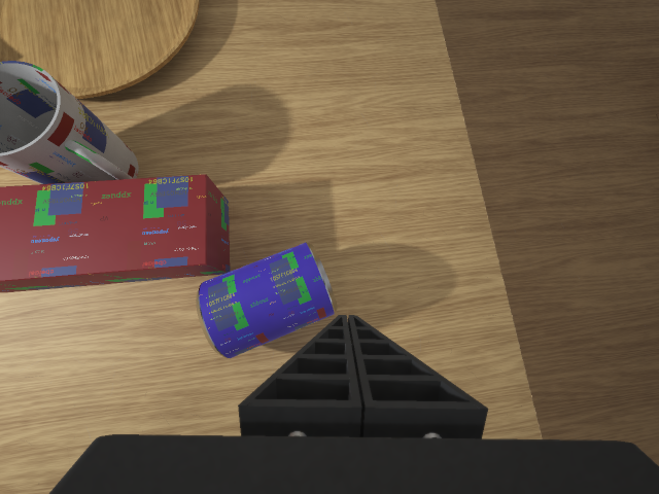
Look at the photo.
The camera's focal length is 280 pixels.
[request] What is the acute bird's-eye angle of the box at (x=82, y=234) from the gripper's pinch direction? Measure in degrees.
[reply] 6
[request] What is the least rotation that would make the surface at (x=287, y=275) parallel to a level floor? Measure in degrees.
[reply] 15
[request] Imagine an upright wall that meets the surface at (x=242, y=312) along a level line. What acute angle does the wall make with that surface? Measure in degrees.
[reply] 82
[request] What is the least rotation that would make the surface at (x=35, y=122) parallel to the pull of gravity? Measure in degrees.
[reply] 2
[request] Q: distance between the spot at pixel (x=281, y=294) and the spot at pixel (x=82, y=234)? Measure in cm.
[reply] 18
